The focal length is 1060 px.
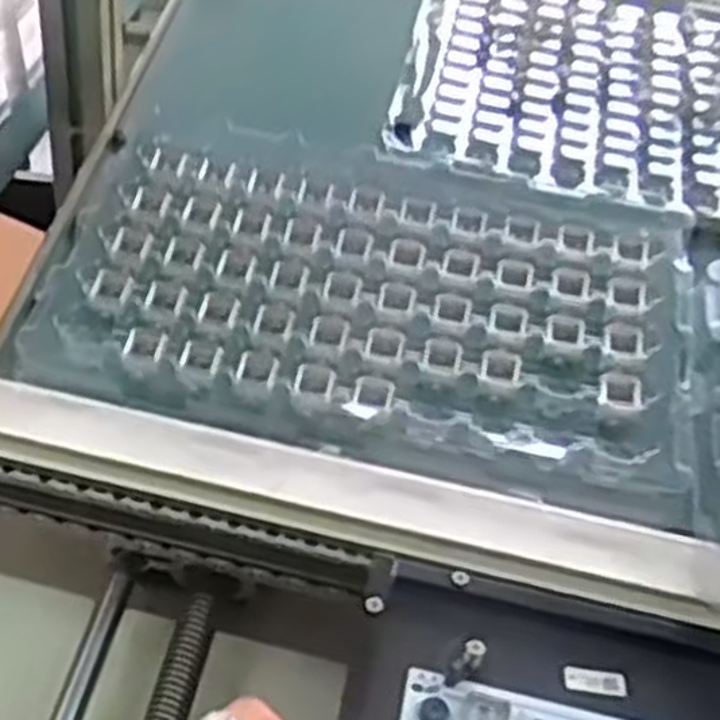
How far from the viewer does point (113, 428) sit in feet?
1.70

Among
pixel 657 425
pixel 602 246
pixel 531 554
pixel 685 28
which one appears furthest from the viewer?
pixel 685 28

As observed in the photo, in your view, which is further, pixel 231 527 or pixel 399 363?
pixel 399 363

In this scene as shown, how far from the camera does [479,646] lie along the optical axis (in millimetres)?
450

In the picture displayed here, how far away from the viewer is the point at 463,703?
1.455ft

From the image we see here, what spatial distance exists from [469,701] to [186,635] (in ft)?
0.51

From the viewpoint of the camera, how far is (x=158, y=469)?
1.659 ft

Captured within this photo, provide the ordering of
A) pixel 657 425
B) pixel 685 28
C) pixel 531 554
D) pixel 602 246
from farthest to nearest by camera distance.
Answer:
pixel 685 28 > pixel 602 246 > pixel 657 425 > pixel 531 554

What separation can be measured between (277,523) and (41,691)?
0.516 ft

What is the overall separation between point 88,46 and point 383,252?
0.23 meters

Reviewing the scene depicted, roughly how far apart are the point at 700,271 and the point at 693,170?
0.383 ft

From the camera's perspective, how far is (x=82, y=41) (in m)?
0.66

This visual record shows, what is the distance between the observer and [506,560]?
1.622ft

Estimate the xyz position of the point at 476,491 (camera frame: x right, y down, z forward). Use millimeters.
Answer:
(55, 64, 519)

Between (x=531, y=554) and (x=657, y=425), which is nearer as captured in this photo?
(x=531, y=554)

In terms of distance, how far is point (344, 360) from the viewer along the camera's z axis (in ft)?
1.82

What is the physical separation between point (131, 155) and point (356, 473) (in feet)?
0.83

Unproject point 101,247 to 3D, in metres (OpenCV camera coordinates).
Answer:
(-0.143, -0.062, 0.585)

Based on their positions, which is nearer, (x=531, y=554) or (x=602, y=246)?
(x=531, y=554)

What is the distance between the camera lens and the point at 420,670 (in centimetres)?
45.5

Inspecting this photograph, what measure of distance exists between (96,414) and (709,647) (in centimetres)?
30.2

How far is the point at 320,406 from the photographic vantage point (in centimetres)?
53.3

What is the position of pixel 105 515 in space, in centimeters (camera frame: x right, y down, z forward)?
(-12.5, 7.7, 51.1)
